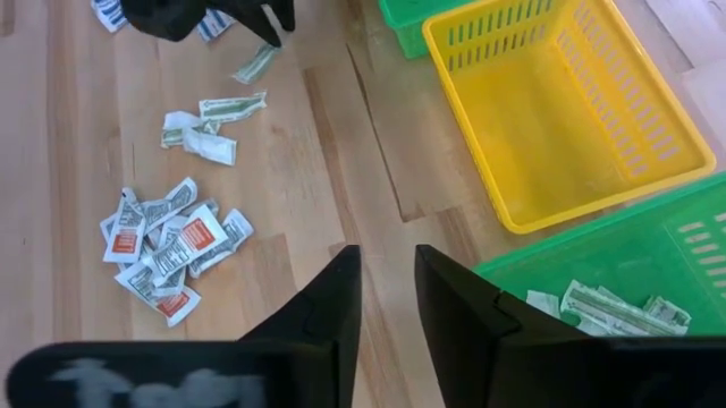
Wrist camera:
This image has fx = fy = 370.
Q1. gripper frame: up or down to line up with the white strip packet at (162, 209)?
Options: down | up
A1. down

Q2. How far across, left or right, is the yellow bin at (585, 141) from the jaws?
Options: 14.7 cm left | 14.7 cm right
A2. 14.7 cm right

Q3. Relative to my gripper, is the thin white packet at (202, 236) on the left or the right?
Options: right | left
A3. left

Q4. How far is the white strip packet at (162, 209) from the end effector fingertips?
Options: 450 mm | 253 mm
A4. 253 mm

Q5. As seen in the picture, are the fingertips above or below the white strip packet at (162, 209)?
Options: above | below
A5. below

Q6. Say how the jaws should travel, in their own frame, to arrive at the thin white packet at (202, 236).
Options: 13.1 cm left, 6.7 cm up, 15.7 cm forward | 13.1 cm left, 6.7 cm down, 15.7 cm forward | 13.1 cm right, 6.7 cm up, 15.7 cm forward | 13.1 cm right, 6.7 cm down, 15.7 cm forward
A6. 13.1 cm left, 6.7 cm down, 15.7 cm forward

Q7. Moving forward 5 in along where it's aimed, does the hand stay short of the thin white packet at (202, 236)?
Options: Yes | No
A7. Yes

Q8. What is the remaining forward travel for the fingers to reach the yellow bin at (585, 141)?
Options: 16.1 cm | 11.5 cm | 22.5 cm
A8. 16.1 cm

